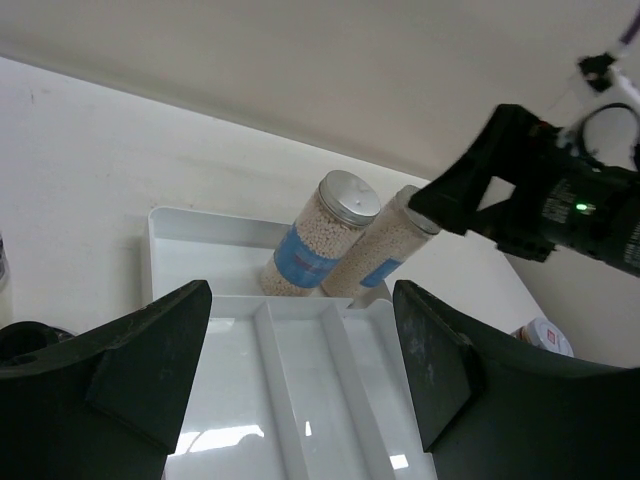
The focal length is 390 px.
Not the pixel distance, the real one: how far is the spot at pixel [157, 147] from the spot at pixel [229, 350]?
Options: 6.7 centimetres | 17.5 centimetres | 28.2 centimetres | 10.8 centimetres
28.2 centimetres
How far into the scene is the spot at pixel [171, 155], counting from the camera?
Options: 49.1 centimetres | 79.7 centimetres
49.1 centimetres
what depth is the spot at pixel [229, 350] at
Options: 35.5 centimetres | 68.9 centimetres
35.5 centimetres
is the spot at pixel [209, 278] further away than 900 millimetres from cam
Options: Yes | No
No
